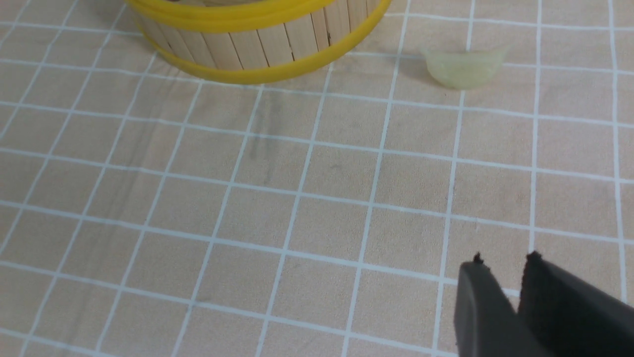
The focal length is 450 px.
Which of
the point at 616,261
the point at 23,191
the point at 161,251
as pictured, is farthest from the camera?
the point at 23,191

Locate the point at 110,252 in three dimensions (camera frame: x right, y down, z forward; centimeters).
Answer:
(-14.4, 4.3, 30.1)

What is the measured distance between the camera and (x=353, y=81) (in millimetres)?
334

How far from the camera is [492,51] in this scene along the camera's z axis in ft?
1.077

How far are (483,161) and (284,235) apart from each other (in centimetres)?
13.8

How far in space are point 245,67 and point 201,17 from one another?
5.0cm

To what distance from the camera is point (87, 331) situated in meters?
0.280

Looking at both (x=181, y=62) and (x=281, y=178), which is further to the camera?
(x=181, y=62)

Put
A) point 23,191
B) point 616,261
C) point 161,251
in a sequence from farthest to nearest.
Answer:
point 23,191 → point 161,251 → point 616,261

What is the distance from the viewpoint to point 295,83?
34.1cm

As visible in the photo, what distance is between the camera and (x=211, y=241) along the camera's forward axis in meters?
0.294

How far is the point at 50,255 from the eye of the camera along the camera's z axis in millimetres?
306

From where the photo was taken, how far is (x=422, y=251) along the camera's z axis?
0.274 m

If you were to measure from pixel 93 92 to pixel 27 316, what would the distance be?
174mm

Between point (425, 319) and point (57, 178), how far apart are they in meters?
0.277

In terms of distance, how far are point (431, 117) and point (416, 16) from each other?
9.5 centimetres

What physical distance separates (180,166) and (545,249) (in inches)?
9.67

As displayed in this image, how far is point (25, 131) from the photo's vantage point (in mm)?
354

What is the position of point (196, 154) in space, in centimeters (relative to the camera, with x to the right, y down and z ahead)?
(-9.3, -2.3, 32.4)

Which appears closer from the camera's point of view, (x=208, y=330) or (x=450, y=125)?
(x=208, y=330)

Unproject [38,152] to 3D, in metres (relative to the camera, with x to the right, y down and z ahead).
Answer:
(-0.219, -0.026, 0.344)

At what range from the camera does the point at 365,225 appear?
0.937ft

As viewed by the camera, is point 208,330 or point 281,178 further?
point 281,178
